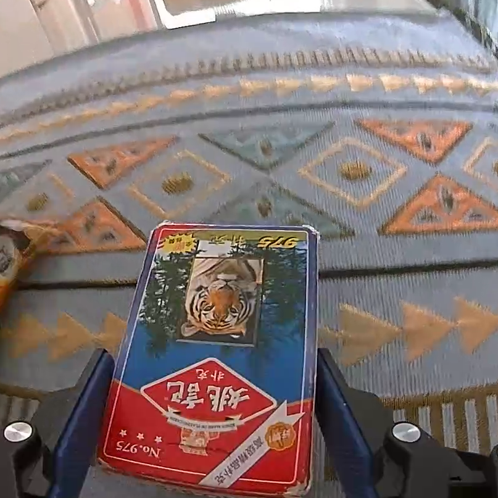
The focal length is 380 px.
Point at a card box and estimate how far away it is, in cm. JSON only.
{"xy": [222, 352], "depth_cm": 10.6}
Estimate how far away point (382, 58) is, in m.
0.257
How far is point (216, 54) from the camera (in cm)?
30.1
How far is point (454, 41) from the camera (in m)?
0.263
